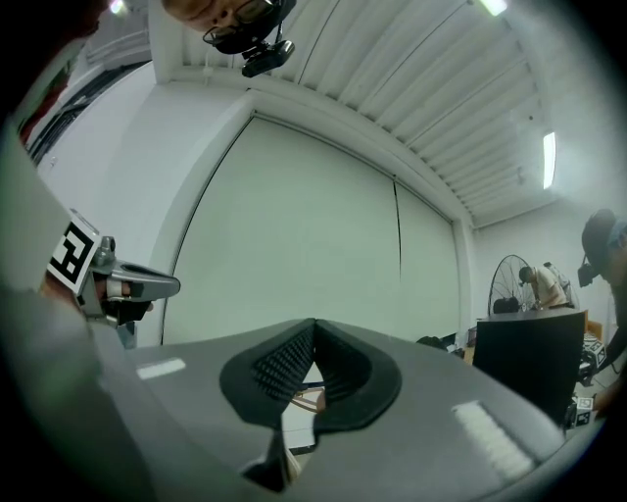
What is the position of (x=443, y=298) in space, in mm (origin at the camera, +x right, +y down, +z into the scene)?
(1707, 673, 1537)

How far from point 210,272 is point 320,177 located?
3.412 feet

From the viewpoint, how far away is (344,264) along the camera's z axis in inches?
41.17

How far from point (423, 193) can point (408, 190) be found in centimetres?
31.3

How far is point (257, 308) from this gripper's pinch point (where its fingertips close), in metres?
0.790

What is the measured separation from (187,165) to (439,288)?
2.650 m

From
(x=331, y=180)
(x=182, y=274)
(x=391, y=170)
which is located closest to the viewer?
(x=182, y=274)

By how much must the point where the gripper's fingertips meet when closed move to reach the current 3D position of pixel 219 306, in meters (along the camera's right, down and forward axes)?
(-0.513, 0.267, 0.588)

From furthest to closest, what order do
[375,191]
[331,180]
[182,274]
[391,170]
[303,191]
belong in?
[391,170]
[375,191]
[331,180]
[303,191]
[182,274]

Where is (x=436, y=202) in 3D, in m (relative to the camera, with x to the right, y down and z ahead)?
(1.840, -0.691, 1.808)

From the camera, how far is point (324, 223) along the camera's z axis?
1.057 meters

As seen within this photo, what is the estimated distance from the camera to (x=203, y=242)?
28.62 inches

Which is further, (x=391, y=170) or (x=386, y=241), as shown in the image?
(x=391, y=170)

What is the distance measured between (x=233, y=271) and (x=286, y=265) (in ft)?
1.020

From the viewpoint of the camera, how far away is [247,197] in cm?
88.0

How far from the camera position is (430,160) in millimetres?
1463

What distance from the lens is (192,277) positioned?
0.667m

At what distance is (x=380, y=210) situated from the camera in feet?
4.378

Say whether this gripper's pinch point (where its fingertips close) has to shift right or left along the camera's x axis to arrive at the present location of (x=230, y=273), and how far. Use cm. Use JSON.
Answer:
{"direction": "left", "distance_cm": 46.6}

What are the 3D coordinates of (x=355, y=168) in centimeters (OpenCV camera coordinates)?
(40.1, -79.9, 134.1)

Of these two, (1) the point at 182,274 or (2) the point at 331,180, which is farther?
(2) the point at 331,180

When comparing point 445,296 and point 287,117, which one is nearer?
point 287,117

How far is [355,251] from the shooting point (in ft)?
3.635

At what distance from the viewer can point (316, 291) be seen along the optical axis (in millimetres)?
925

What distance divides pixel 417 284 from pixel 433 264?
1.628 feet

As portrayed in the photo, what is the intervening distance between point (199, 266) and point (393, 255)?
1.488m

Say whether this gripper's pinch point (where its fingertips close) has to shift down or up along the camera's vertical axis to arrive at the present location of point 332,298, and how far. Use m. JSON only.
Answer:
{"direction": "down", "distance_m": 0.287}
